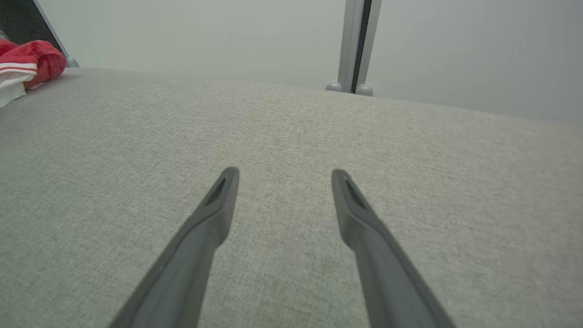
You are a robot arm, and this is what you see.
**Question:** Is pixel <99, 94> at less than 10 cm from the camera?
[A] Yes
[B] No
**Answer:** B

**Question:** how far between pixel <99, 94> and pixel <374, 38>
[A] 25.2 cm
[B] 35.3 cm
[C] 49.4 cm
**Answer:** C

**Question:** camera to pixel <34, 220> longer than camera to pixel <79, 164>?
[A] No
[B] Yes
**Answer:** A

**Question:** Find the distance between pixel <266, 138> and the camera.
[A] 46.0 cm
[B] 99.9 cm
[C] 21.2 cm
[D] 216.9 cm
**Answer:** C

